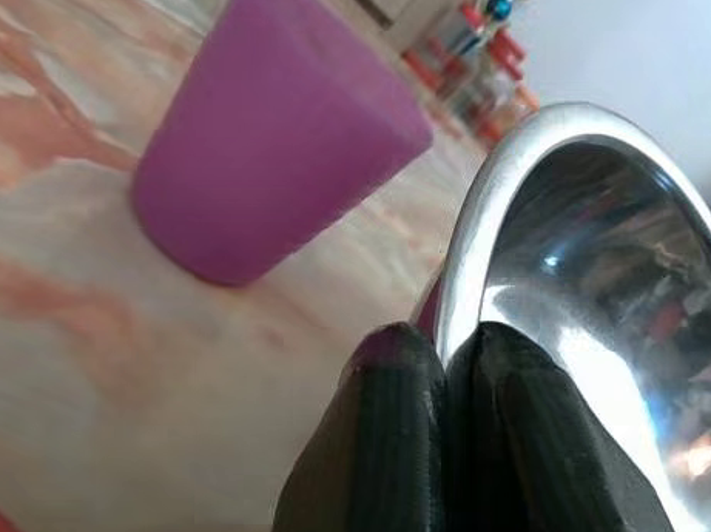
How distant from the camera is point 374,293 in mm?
302

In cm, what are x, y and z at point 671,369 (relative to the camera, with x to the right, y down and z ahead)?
(10.7, 3.5, 20.3)

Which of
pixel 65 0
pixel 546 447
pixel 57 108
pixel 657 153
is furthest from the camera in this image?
pixel 65 0

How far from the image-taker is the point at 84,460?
13.9cm

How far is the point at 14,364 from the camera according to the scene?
5.70 inches

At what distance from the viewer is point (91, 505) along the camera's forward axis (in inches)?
5.25

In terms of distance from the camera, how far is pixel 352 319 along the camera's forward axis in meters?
0.27

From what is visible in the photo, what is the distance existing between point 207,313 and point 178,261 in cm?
2.0

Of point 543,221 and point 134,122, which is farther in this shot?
point 134,122

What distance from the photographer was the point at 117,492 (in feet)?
0.46

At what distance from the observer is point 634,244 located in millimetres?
182

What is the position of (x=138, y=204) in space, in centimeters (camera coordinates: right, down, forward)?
(-7.0, -2.0, 21.1)

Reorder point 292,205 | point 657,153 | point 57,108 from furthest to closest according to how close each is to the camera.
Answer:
point 57,108 > point 292,205 > point 657,153

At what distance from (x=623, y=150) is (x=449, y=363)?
9.5 centimetres

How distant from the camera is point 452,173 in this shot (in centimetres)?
61.4

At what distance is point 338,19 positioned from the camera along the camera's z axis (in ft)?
0.73

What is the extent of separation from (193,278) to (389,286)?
13.1 centimetres

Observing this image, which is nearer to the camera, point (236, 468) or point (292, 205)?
point (236, 468)

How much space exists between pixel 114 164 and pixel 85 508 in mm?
131

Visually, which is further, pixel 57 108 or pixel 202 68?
pixel 57 108

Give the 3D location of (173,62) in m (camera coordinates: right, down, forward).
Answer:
(-0.090, -0.101, 0.325)

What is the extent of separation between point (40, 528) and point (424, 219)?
0.35 meters

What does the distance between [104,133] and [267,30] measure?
95 mm
